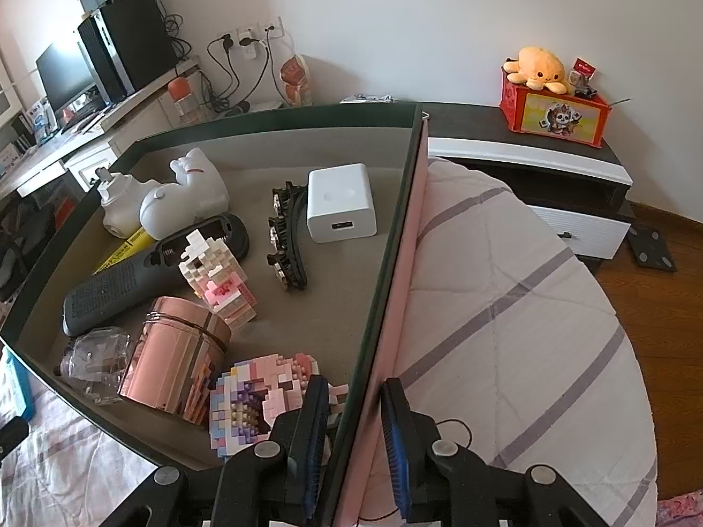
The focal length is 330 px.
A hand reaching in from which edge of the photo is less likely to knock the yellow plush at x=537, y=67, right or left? Left.
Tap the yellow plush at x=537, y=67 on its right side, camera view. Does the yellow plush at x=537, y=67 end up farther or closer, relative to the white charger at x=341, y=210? Closer.
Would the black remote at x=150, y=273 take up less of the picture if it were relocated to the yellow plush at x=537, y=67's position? Yes.
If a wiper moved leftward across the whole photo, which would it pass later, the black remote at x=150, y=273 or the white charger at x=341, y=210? The black remote.
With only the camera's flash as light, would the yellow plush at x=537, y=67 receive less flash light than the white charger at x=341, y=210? Yes.
